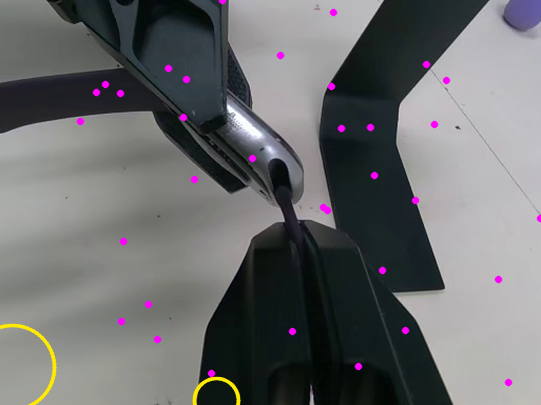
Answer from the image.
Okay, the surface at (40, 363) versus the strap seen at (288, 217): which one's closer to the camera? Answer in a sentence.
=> When the surface at (40, 363) and the strap seen at (288, 217) are compared by distance to the camera, the closer is the strap seen at (288, 217).
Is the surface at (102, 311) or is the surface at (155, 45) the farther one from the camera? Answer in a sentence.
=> Of the surface at (102, 311) and the surface at (155, 45), the camera is farther from the surface at (102, 311).
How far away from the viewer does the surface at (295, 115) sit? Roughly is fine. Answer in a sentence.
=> The distance between the lens and the surface at (295, 115) is 273 mm.
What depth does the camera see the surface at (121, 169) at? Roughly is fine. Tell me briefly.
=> The scene depth at the surface at (121, 169) is 209 mm.
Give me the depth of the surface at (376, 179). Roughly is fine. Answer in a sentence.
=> From the viewpoint of this photo, the surface at (376, 179) is 262 mm away.
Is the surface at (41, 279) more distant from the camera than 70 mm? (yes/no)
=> Yes.
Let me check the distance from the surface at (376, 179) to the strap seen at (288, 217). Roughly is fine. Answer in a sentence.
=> The real-world distance between the surface at (376, 179) and the strap seen at (288, 217) is approximately 192 mm.
